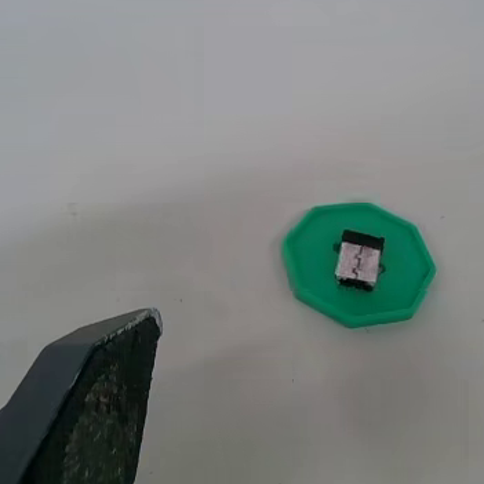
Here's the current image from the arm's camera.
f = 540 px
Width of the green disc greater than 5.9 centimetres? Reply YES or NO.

NO.

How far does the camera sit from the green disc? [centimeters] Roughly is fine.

17

